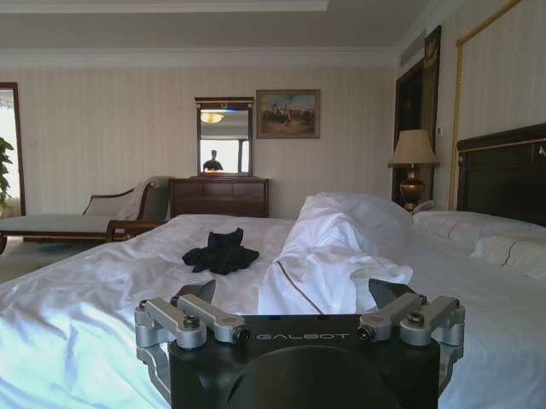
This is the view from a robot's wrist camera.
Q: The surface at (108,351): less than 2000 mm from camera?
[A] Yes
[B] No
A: A
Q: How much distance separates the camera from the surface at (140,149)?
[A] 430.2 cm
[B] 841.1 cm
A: A
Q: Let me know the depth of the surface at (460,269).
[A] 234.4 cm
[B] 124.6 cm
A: B
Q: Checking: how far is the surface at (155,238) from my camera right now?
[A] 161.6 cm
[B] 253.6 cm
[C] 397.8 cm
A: A
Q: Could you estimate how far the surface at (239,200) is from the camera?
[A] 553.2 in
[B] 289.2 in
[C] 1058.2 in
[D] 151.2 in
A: D
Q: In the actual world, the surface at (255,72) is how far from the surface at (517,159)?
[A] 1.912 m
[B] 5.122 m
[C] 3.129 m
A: C
